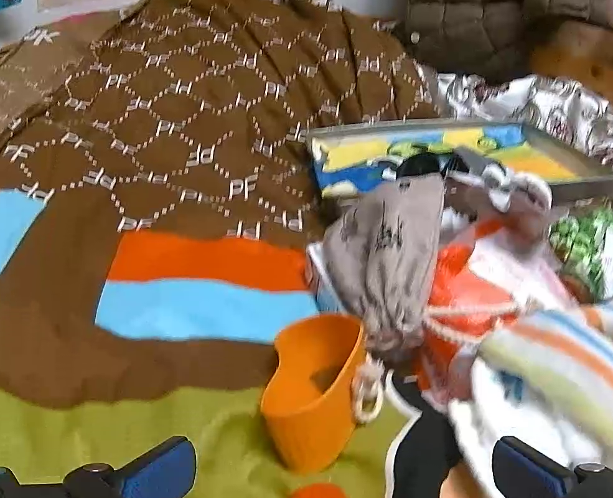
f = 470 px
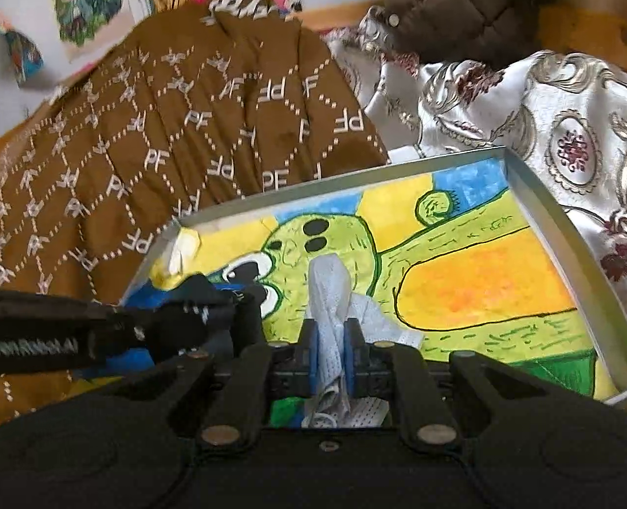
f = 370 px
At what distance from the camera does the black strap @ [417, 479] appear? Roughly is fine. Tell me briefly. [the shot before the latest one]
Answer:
Estimated at 0.20 meters.
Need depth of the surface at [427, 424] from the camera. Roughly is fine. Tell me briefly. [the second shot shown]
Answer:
Roughly 0.06 meters from the viewpoint.
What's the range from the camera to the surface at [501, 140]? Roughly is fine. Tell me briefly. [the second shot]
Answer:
0.33 meters.
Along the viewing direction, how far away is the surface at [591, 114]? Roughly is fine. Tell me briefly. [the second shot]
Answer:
Roughly 0.25 meters from the viewpoint.
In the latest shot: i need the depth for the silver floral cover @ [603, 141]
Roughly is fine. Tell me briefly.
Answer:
0.24 meters or so.
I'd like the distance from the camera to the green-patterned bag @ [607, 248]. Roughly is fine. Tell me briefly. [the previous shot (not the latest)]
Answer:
0.31 meters, roughly.
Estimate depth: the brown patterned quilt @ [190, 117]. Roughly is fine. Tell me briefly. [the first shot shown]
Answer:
Its depth is about 0.59 meters.
